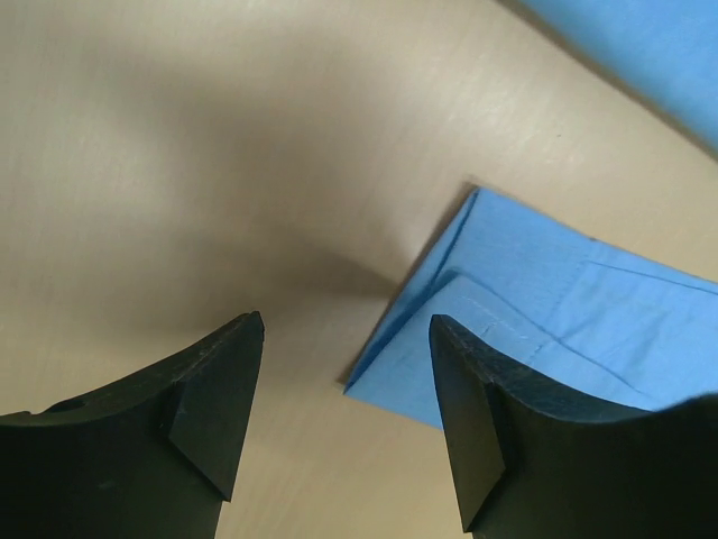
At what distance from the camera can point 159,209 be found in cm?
13.1

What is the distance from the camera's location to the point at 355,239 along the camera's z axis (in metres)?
0.147

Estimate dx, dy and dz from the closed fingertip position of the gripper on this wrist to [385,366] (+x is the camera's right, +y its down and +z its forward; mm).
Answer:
(15, 19, 22)

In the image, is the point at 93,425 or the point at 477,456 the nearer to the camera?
the point at 93,425

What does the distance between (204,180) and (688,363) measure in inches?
8.71

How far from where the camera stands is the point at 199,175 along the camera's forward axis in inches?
5.09

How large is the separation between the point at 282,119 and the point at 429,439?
145 millimetres

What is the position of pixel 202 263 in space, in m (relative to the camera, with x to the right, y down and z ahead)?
(-0.051, -0.004, 0.141)

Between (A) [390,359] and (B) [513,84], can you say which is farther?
(A) [390,359]

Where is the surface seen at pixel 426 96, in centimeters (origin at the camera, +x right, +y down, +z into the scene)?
(2.0, -5.4, 13.2)

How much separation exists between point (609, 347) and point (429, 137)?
124mm

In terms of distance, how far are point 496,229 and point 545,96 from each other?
45 millimetres

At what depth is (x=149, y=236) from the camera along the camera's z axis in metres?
0.134

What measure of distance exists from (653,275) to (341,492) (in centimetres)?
16.2

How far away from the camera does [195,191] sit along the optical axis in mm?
131

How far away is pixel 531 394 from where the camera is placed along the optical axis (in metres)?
0.080

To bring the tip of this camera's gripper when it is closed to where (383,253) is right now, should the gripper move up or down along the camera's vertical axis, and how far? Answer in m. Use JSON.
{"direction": "up", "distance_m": 0.024}

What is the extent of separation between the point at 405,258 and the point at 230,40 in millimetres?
85

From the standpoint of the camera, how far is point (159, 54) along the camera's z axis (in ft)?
0.375

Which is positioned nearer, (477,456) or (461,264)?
(477,456)

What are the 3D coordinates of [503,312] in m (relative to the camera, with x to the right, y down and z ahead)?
(0.055, 0.014, 0.170)

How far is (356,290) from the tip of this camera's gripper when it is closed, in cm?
1.3

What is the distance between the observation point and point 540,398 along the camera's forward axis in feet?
0.256

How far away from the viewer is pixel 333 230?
0.474 ft

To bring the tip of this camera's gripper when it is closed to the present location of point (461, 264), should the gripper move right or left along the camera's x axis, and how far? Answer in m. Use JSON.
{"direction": "right", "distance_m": 0.041}

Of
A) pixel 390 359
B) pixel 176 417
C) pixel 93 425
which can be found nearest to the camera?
pixel 93 425

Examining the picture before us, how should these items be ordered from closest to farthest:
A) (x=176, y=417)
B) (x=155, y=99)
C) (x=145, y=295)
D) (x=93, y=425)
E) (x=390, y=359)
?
1. (x=93, y=425)
2. (x=176, y=417)
3. (x=155, y=99)
4. (x=145, y=295)
5. (x=390, y=359)
